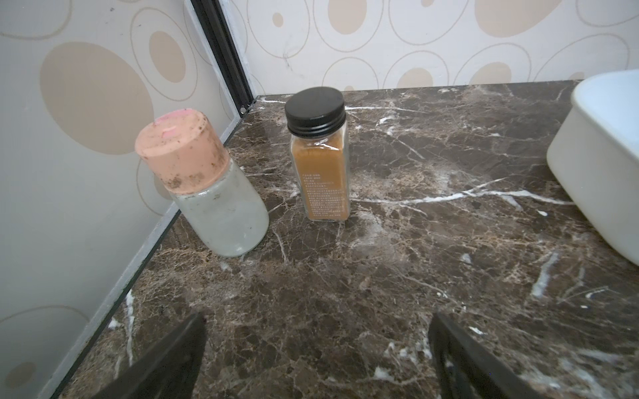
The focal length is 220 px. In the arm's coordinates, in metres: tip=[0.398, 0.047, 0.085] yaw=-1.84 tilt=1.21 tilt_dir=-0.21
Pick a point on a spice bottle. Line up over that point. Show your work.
Spice bottle: at (322, 172)
Where the gripper would land: (334, 358)
Offset right in the image ≈ 0.003 m
Offset up in the image ≈ 0.102 m
Image right, in the arm's axes = (cos(yaw), sin(yaw)) = (cos(-1.84), sin(-1.84)) = (-0.266, -0.964)
Image up, in the arm's axes = (-sin(yaw), cos(yaw)) = (0.964, -0.266)
Move = offset right · image right + offset up · image up = 0.003 · (-0.266, -0.964) + 0.102 · (0.964, -0.266) = (0.098, -0.030) m
New position = tip + move = (0.398, 0.047) + (0.098, -0.030) = (0.496, 0.017) m
Distance to move = √(0.098² + (-0.030)²) = 0.102 m
Lined up before moving (within 0.02 m)? 0.102 ≥ 0.02, so no
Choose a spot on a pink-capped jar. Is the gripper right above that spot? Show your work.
Pink-capped jar: at (214, 193)
Where the gripper would land: (334, 358)
Offset right in the image ≈ -0.075 m
Offset up in the image ≈ 0.085 m
Image right, in the arm's axes = (cos(yaw), sin(yaw)) = (cos(-1.84), sin(-1.84)) = (-0.266, -0.964)
Image up, in the arm's axes = (-sin(yaw), cos(yaw)) = (0.964, -0.266)
Move = offset right · image right + offset up · image up = -0.075 · (-0.266, -0.964) + 0.085 · (0.964, -0.266) = (0.102, 0.050) m
New position = tip + move = (0.398, 0.047) + (0.102, 0.050) = (0.500, 0.097) m
Distance to move = √(0.102² + 0.050²) = 0.114 m
Lined up (within 0.02 m)? 0.114 ≥ 0.02, so no
